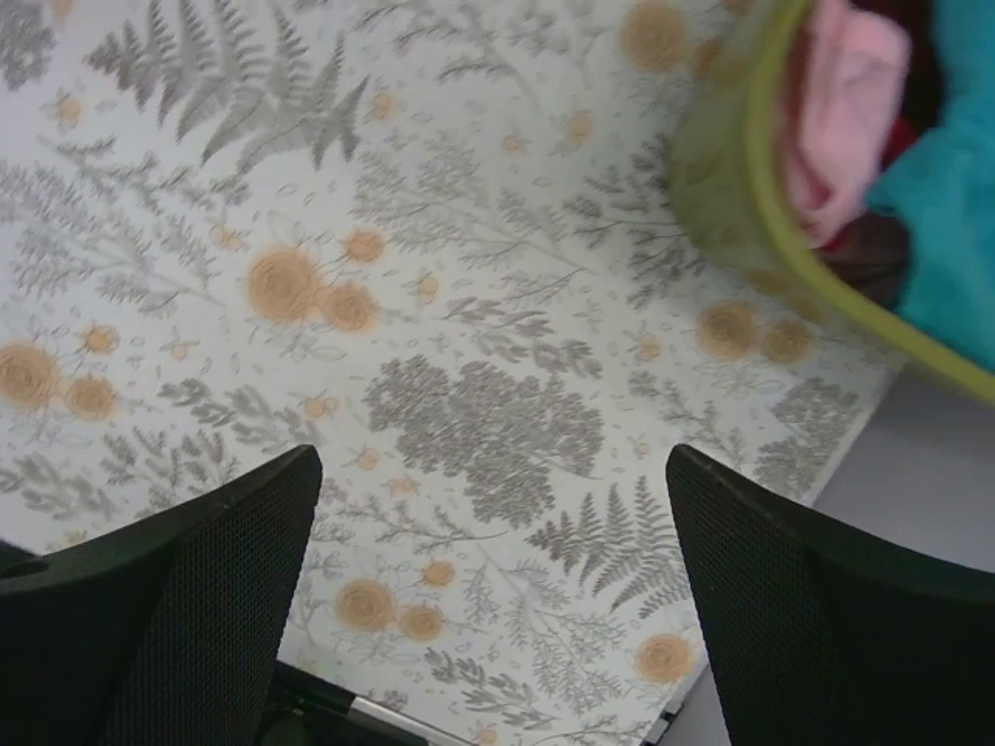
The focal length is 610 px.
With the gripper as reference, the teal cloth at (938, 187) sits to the right.
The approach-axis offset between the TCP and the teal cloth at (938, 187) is 0.123 metres.
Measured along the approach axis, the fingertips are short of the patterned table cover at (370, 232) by 0.224 metres.
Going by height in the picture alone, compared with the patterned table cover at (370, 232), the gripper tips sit lower.
